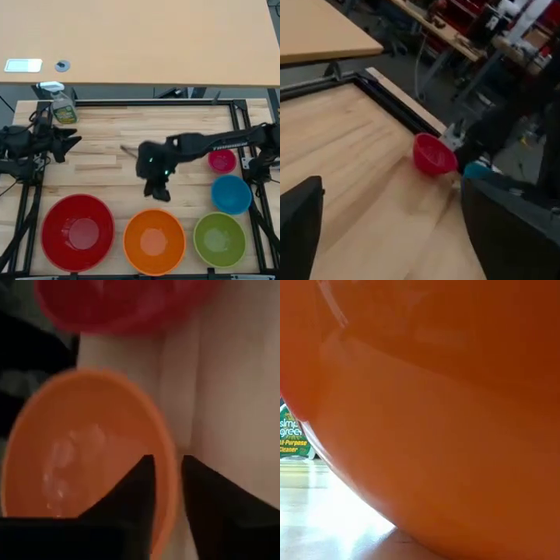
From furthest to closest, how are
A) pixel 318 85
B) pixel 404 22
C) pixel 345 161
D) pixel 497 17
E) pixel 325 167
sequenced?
pixel 404 22, pixel 497 17, pixel 318 85, pixel 345 161, pixel 325 167

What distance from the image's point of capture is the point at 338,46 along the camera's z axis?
85.3cm

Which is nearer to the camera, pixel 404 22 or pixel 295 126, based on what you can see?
pixel 295 126

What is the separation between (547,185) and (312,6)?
94.9cm

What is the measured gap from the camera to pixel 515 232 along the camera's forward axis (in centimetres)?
7.9

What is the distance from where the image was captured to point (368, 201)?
1.721ft

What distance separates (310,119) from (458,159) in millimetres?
395

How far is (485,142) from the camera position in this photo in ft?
2.438

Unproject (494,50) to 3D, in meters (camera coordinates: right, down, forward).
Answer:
(0.645, -0.805, 2.825)

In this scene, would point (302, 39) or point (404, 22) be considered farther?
point (404, 22)

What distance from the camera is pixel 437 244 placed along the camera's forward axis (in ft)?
1.823

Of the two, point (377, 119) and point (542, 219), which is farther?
point (377, 119)

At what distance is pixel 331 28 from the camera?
0.918 m

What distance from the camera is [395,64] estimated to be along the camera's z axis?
3877 millimetres

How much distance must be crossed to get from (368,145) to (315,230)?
564mm

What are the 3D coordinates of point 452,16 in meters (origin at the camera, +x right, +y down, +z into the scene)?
(0.420, -1.683, 4.187)

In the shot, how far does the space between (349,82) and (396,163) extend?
0.953 feet

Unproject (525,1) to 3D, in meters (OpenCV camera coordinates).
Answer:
(0.800, -1.076, 2.474)

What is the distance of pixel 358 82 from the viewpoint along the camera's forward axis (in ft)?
2.701

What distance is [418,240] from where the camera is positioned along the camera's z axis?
1.742 feet

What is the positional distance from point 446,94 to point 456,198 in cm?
342.6

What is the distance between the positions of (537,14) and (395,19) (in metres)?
2.133

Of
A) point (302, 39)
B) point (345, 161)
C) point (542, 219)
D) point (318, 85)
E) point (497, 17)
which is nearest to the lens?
point (542, 219)
